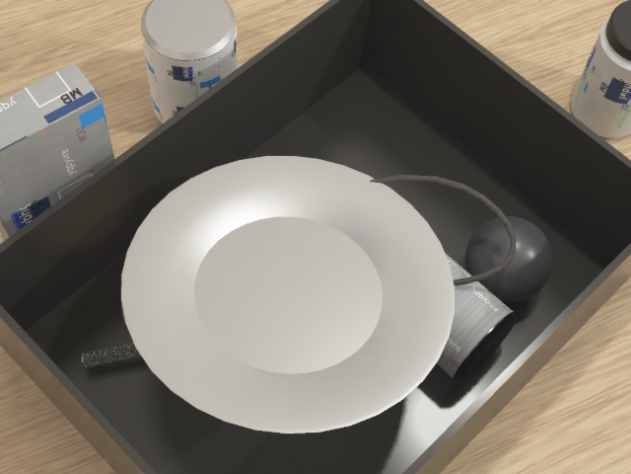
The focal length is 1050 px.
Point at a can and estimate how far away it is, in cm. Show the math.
Location: (186, 50)
Endpoints: (146, 62), (237, 58)
Apparent size = √((237 - 146)² + (62 - 58)²) = 91 px
Real size ≈ 7.2 cm
Depth = focal length × real size / apparent size = 1050 × 7.2 / 91 = 83.1 cm
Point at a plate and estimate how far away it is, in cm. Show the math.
Location: (288, 294)
Endpoints: (121, 294), (454, 294)
Apparent size = 454 - 121 = 333 px
Real size ≈ 22.6 cm
Depth = focal length × real size / apparent size = 1050 × 22.6 / 333 = 71.3 cm
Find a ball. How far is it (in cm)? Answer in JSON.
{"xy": [523, 264], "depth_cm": 77.8}
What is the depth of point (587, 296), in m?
0.705
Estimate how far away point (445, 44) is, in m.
0.829
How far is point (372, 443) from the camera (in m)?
0.770
